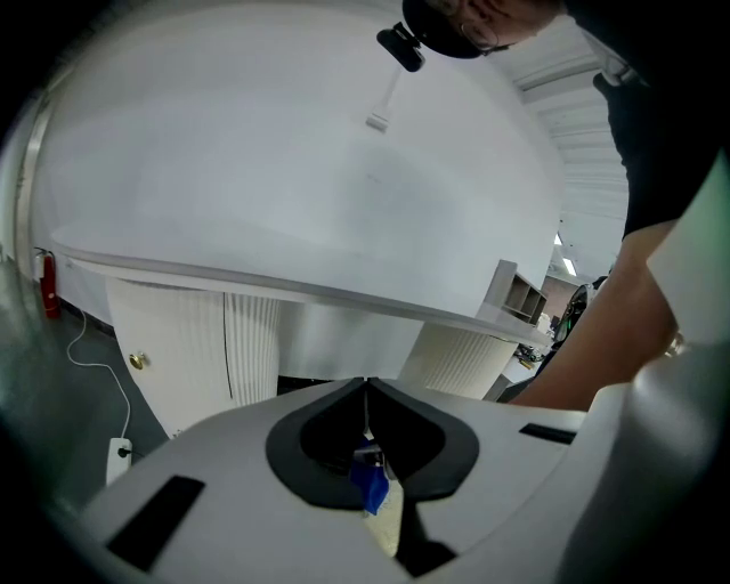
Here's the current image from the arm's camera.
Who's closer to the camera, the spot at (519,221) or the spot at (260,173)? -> the spot at (260,173)
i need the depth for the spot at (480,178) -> 73.2 centimeters
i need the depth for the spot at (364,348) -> 88.6 centimeters
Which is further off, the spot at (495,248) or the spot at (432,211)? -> the spot at (495,248)
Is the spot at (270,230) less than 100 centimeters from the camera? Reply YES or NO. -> YES
